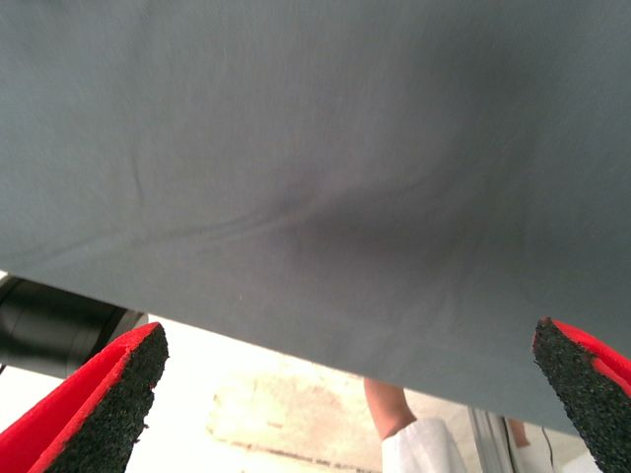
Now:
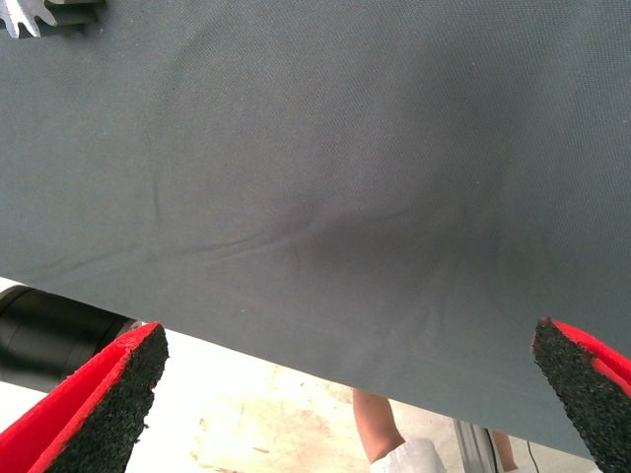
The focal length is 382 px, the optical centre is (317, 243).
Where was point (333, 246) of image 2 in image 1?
[337, 226]
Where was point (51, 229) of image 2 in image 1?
[26, 212]
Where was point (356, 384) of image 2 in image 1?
[365, 373]
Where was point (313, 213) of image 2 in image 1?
[313, 188]
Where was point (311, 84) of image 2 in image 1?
[305, 33]
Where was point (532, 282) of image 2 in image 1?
[564, 263]
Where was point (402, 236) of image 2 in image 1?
[416, 212]
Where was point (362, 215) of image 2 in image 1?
[369, 189]
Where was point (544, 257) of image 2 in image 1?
[579, 235]
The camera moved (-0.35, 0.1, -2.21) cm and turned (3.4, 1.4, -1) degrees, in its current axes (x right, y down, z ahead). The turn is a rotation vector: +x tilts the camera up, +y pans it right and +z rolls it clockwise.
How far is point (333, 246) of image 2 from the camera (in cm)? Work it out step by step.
Same point in image 1: (337, 226)
Lens distortion: small
Without the rotation = (337, 226) rotated by (-3.4, -1.4, 1) degrees = (328, 249)
Disparity in x = 328 - 333 = -5 px, too small to triangulate
Estimated depth ~ 19.8 cm
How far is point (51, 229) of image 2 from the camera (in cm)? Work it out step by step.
Same point in image 1: (26, 212)
Lens distortion: small
Without the rotation = (26, 212) rotated by (-3.4, -1.4, 1) degrees = (12, 229)
Disparity in x = 12 - 51 = -39 px
Pixels from centre = 12 - 317 = -305 px
Depth = (focal length * move right - pixels from centre * move ahead) / disparity = (382 * (-0.35) - (-305) * (-2.21)) / (-39) = (-133.7 - 674.05) / (-39) = -807.75 / (-39) = 20.7 cm
